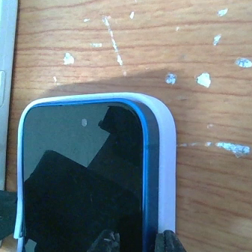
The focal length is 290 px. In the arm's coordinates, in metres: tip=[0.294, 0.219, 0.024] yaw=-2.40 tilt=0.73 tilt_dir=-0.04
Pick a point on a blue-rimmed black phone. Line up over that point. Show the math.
Blue-rimmed black phone: pixel (82, 180)
Going straight down, the gripper lands at: (138, 241)
Error right in the image ~ -0.023 m
Error up in the image ~ 0.020 m
Image right, in the arm's axes = (cos(yaw), sin(yaw)) = (cos(-2.40), sin(-2.40)) = (-0.737, -0.675)
Image up, in the arm's axes = (-sin(yaw), cos(yaw)) = (0.675, -0.737)
Move = error right * image right + error up * image up = -0.023 * (-0.737, -0.675) + 0.020 * (0.675, -0.737) = (0.030, 0.001) m
Target = tip + move = (0.294, 0.219) + (0.030, 0.001) = (0.324, 0.220) m
Length of the move = sqrt(0.030**2 + 0.001**2) = 0.030 m
Lined up already (within 0.02 m)? 0.030 >= 0.02, so no
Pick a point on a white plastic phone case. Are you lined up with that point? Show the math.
White plastic phone case: pixel (166, 149)
Going straight down, the gripper lands at: (138, 241)
Error right in the image ~ 0.009 m
Error up in the image ~ 0.030 m
Image right, in the arm's axes = (cos(yaw), sin(yaw)) = (cos(-2.40), sin(-2.40)) = (-0.737, -0.675)
Image up, in the arm's axes = (-sin(yaw), cos(yaw)) = (0.675, -0.737)
Move = error right * image right + error up * image up = 0.009 * (-0.737, -0.675) + 0.030 * (0.675, -0.737) = (0.014, -0.028) m
Target = tip + move = (0.294, 0.219) + (0.014, -0.028) = (0.308, 0.191) m
Length of the move = sqrt(0.014**2 + (-0.028)**2) = 0.031 m
Lined up (within 0.02 m)? 0.031 >= 0.02, so no
